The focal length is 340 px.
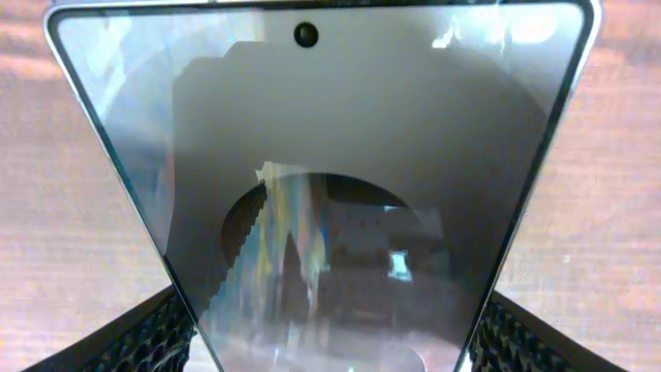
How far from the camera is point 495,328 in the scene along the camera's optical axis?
0.276 ft

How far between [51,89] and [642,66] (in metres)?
0.242

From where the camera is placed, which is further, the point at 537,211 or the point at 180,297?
the point at 537,211

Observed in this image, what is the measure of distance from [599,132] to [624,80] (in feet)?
0.073

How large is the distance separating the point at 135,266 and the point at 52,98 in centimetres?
7.9

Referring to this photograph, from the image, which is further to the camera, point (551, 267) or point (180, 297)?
point (551, 267)

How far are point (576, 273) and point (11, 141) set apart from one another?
0.839 feet

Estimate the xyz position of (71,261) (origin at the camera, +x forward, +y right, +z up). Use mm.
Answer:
(152, -120, -35)

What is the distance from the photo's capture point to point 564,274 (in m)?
0.153

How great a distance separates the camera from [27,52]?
0.442ft

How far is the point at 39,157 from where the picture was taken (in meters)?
0.143

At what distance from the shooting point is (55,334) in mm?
159

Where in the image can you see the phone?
(331, 155)

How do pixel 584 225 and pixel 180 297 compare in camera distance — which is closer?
pixel 180 297

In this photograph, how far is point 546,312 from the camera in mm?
156

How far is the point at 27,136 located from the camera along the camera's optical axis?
5.56 inches

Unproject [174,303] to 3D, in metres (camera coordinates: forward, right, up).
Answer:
(0.089, -0.042, -0.031)

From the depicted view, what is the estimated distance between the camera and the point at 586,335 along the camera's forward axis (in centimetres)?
15.8
